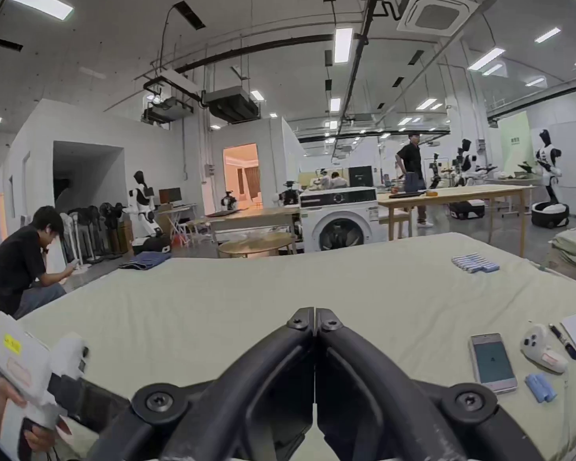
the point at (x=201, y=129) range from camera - 599.7 centimeters.
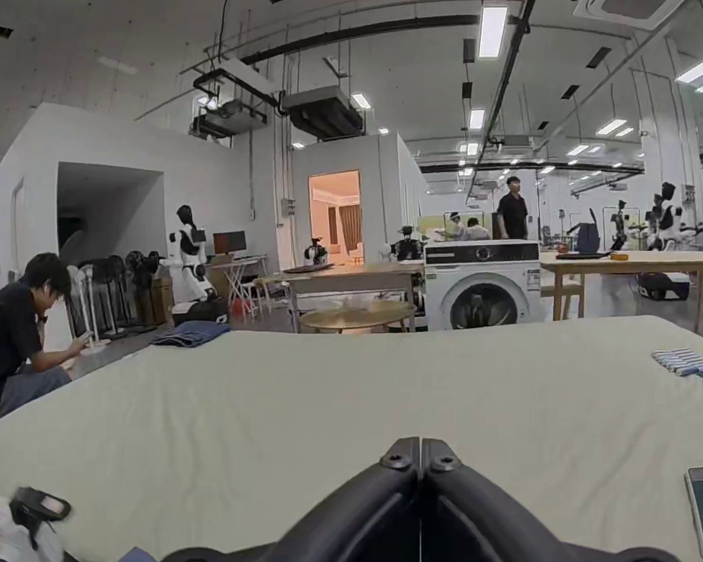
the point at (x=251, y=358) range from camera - 100.6 centimeters.
